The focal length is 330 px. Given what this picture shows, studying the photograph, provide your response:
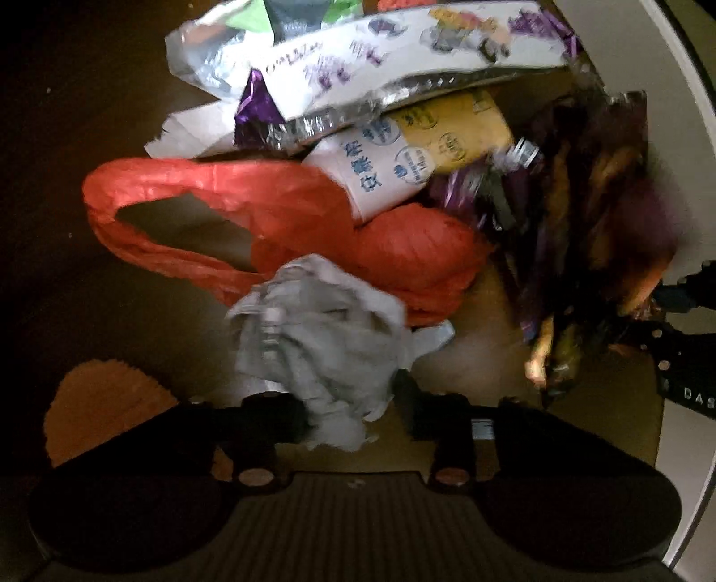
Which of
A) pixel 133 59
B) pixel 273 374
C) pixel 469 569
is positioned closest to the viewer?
pixel 469 569

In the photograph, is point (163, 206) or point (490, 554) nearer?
point (490, 554)

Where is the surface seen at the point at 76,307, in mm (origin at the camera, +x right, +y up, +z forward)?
(-190, -7, 169)

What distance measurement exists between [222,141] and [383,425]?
0.646 ft

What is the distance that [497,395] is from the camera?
0.673 ft

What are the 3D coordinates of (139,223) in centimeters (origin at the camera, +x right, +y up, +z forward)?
(-13.2, 4.6, 17.0)

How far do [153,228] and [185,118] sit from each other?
0.232 ft

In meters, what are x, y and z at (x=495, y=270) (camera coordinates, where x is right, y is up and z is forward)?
(0.088, 0.017, 0.198)

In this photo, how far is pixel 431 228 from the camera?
0.15m

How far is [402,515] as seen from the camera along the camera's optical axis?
0.05 m

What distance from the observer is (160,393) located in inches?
6.85

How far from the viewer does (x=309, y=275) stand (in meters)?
0.13

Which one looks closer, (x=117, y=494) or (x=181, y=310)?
(x=117, y=494)

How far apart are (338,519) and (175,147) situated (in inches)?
7.91

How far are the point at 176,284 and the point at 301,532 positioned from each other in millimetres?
169

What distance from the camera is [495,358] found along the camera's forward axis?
0.668 feet

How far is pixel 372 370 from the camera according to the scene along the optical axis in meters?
0.13

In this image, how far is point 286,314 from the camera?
123 millimetres

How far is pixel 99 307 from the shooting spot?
17.2 cm

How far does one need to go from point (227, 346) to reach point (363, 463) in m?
0.11

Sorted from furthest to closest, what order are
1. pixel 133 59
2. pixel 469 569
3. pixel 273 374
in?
pixel 133 59, pixel 273 374, pixel 469 569

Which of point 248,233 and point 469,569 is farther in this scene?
point 248,233

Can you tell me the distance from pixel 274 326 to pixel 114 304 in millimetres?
134
